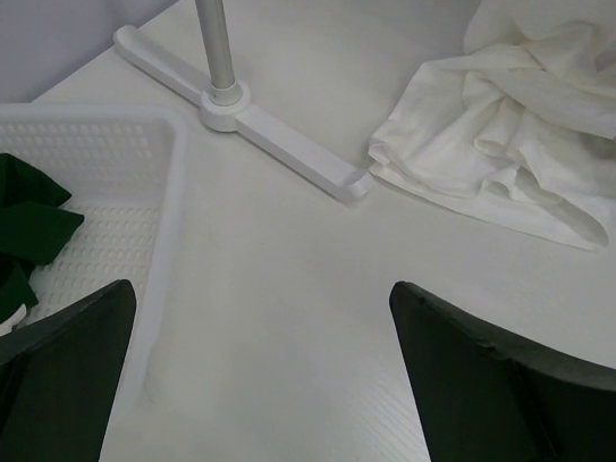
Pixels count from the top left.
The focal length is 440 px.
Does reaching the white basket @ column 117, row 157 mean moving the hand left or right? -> The answer is left.
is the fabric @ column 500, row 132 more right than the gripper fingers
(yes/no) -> yes
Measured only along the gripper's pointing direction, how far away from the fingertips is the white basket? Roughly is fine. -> It's 10 in.
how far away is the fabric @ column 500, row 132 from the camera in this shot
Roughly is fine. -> Maybe 18 in.
